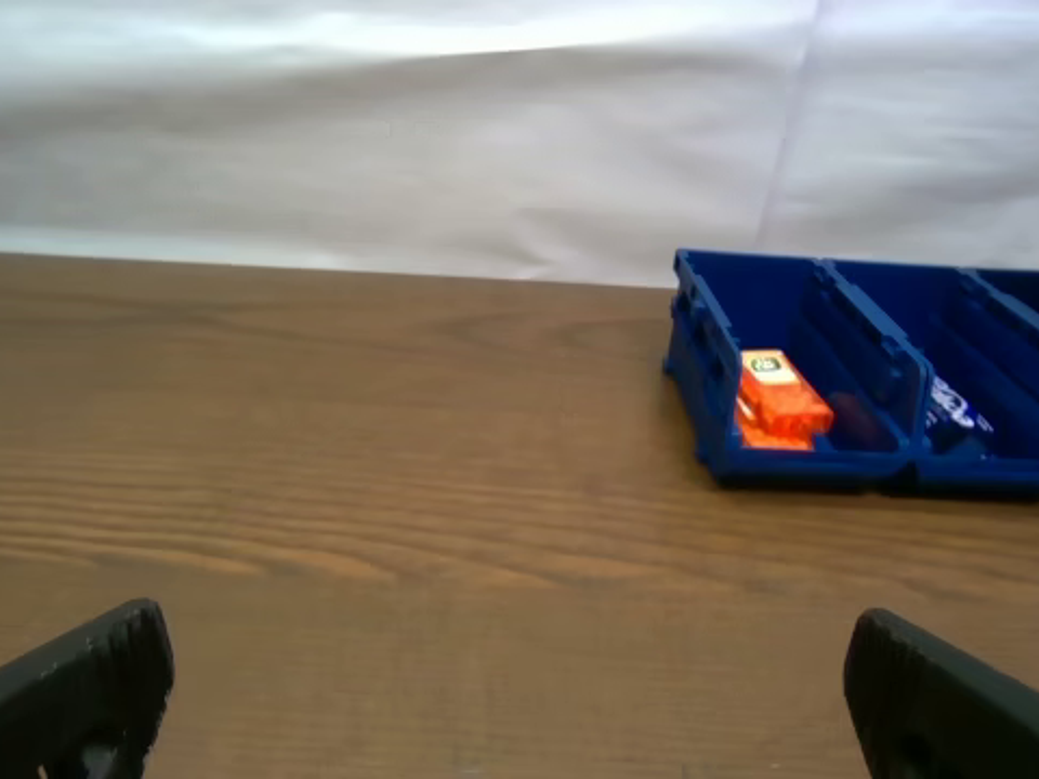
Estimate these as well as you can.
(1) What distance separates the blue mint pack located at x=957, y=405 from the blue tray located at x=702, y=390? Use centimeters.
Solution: I get 14.8 cm.
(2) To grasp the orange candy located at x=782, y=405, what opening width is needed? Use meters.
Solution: That'd be about 0.046 m.
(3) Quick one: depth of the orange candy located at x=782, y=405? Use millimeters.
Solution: Maybe 385 mm.
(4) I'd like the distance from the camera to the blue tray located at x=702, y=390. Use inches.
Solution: Estimated at 16.0 in.
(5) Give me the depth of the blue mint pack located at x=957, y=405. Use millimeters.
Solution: About 403 mm from the camera.
